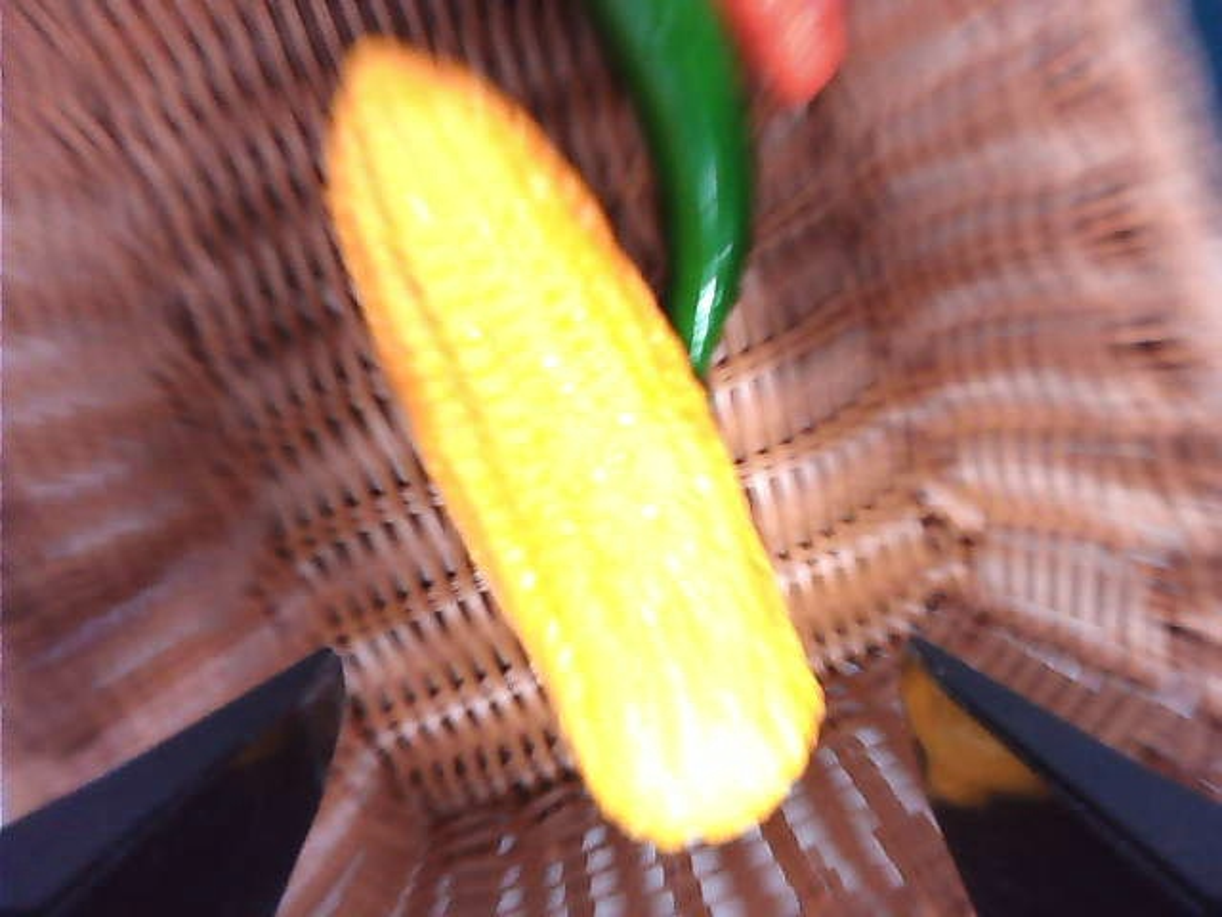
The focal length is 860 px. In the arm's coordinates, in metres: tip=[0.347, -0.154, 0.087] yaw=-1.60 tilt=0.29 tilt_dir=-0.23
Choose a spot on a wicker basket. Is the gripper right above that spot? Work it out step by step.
Wicker basket: at (969, 392)
Spot straight below the gripper: (630, 662)
Gap right in the image ~ 0.067 m
Gap up in the image ~ 0.038 m
Image right, in the arm's axes = (cos(yaw), sin(yaw)) = (cos(-1.60), sin(-1.60)) = (-0.029, -1.000)
Image up, in the arm's axes = (-sin(yaw), cos(yaw)) = (1.000, -0.029)
Move = gap right * image right + gap up * image up = 0.067 * (-0.029, -1.000) + 0.038 * (1.000, -0.029) = (0.036, -0.068) m
Goal = tip + move = (0.347, -0.154) + (0.036, -0.068) = (0.383, -0.222) m
Distance to move = sqrt(0.036**2 + (-0.068)**2) = 0.077 m
Lined up (within 0.02 m)? 0.077 >= 0.02, so no
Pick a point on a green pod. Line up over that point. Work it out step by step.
Green pod: at (673, 48)
Spot straight below the gripper: (630, 662)
Gap right in the image ~ 0.009 m
Gap up in the image ~ 0.093 m
Image right, in the arm's axes = (cos(yaw), sin(yaw)) = (cos(-1.60), sin(-1.60)) = (-0.029, -1.000)
Image up, in the arm's axes = (-sin(yaw), cos(yaw)) = (1.000, -0.029)
Move = gap right * image right + gap up * image up = 0.009 * (-0.029, -1.000) + 0.093 * (1.000, -0.029) = (0.093, -0.012) m
Goal = tip + move = (0.347, -0.154) + (0.093, -0.012) = (0.440, -0.166) m
Distance to move = sqrt(0.093**2 + (-0.012)**2) = 0.094 m
Lined up before the move (within 0.02 m)? 0.094 >= 0.02, so no
